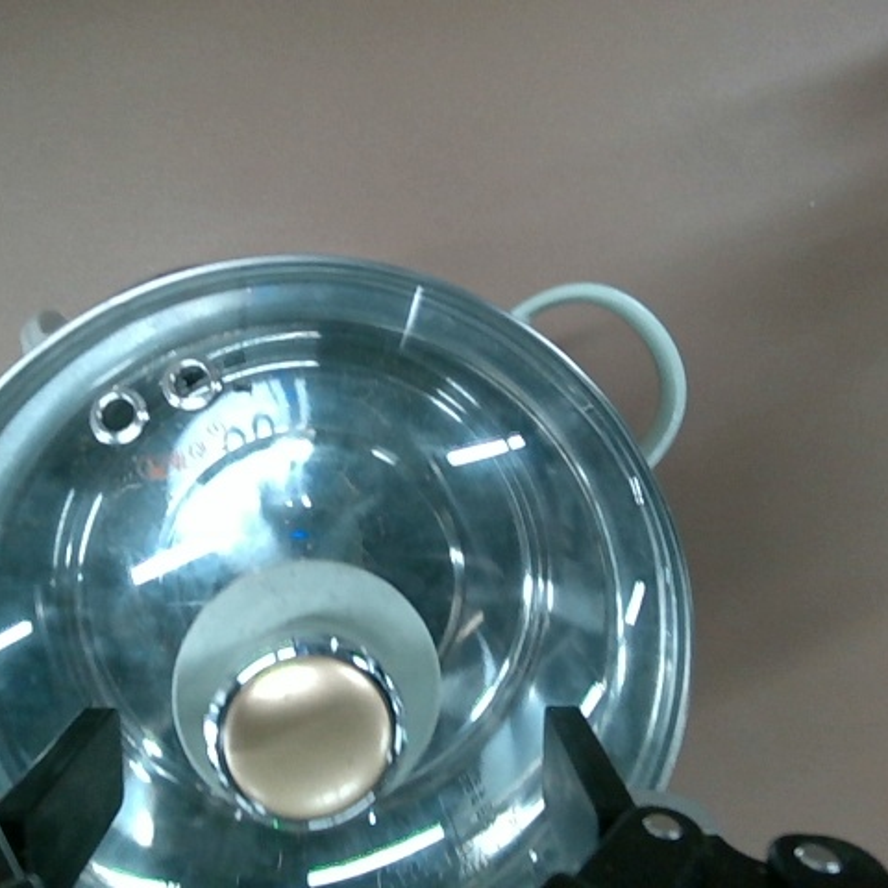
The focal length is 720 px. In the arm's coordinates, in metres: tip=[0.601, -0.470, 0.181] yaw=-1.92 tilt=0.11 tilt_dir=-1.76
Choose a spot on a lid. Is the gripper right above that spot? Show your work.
Lid: at (302, 513)
Spot straight below the gripper: (334, 723)
Error right in the image ≈ -0.006 m
Error up in the image ≈ 0.039 m
Image right, in the arm's axes = (cos(yaw), sin(yaw)) = (cos(-1.92), sin(-1.92)) = (-0.342, -0.940)
Image up, in the arm's axes = (-sin(yaw), cos(yaw)) = (0.940, -0.342)
Move = error right × image right + error up × image up = -0.006 × (-0.342, -0.940) + 0.039 × (0.940, -0.342) = (0.039, -0.008) m
Target = tip + move = (0.601, -0.470) + (0.039, -0.008) = (0.640, -0.478) m
Distance to move = √(0.039² + (-0.008)²) = 0.040 m
Lined up (within 0.02 m)? 0.040 ≥ 0.02, so no
